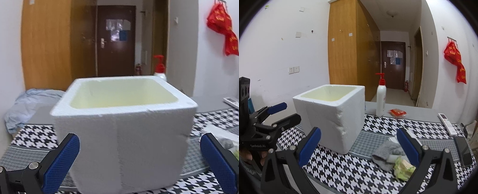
**camera to the white foam box located at (x=124, y=128) distance pls
Reply in plain English.**
16.1 centimeters from the camera.

**camera to the surface at (x=32, y=114) distance pls
Reply in plain English.**
99.8 centimeters from the camera.

**camera to the surface at (x=95, y=100) distance pls
Reply in plain English.**
31.1 centimeters from the camera.

**camera to the surface at (x=207, y=118) distance pls
Reply in plain English.**
43.3 centimeters from the camera.

**camera to the surface at (x=156, y=81) distance pls
Reply in plain English.**
27.6 centimeters from the camera.

